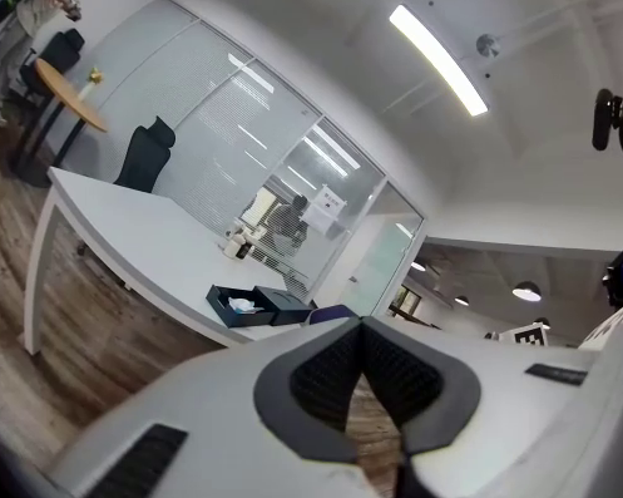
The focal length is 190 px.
The camera sees the point at <187, 152> at a depth of 1.6m.
Of the point at <359, 134> and the box at <248, 305>, the one with the larger depth is the point at <359, 134>.
The z-distance from the camera to the point at <400, 208> is 2.4m.
The depth of the point at <186, 149> is 1.6m.
The vector from the box at <248, 305> to the point at <419, 136> has a length of 3.1m.
Relative to the camera, the point at <419, 136> is deeper than the point at <311, 167> by 0.3m.
The distance from the camera to the point at <214, 180> is 1.7m.
The point at <400, 208> and the point at <311, 167> sit about 1.4m from each other.
